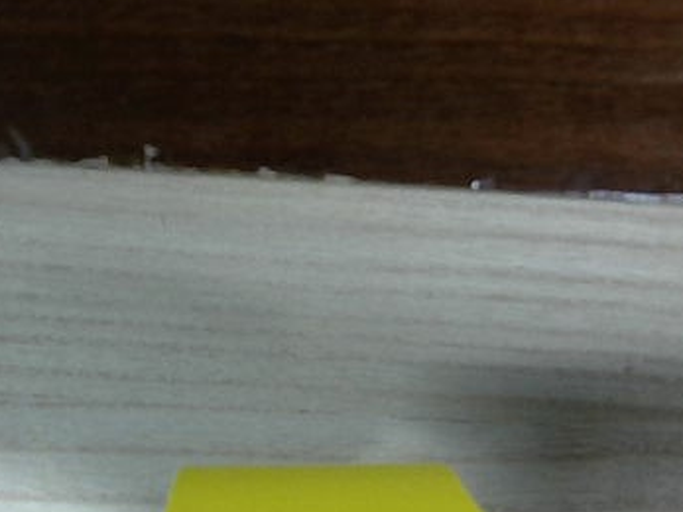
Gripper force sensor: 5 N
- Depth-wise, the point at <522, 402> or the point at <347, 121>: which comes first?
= point at <347, 121>
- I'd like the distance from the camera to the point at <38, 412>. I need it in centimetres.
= 21.0
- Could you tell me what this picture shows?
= It's a close-up of a pale wood-grain surface meeting a dark brown wood-grain one along a rough edge, with a bright yellow shape at the bottom.
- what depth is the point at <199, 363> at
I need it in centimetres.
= 21.2
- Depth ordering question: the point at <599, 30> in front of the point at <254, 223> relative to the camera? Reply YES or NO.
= YES
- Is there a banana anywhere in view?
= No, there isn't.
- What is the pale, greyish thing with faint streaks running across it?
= It's a flat surface with a light wood-grain look.
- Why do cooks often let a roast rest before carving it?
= Resting helps the meat hold on to its juices when it's cut.
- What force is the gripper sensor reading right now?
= 5 N
